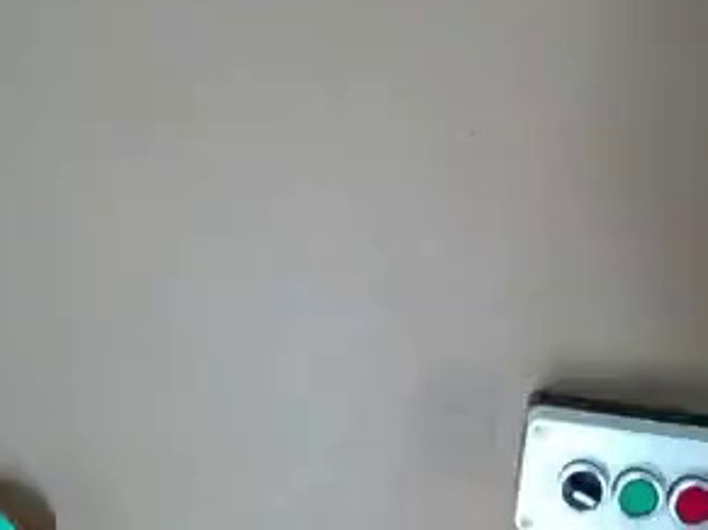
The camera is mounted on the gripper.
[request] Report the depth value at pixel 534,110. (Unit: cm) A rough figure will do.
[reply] 59cm
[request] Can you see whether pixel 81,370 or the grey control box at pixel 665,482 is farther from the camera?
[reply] Pixel 81,370
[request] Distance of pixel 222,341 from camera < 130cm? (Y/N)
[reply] Y
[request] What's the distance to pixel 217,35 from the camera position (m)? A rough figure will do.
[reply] 0.61m
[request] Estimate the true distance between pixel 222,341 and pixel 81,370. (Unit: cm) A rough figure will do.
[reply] 10cm
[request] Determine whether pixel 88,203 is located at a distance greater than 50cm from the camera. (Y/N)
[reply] Y
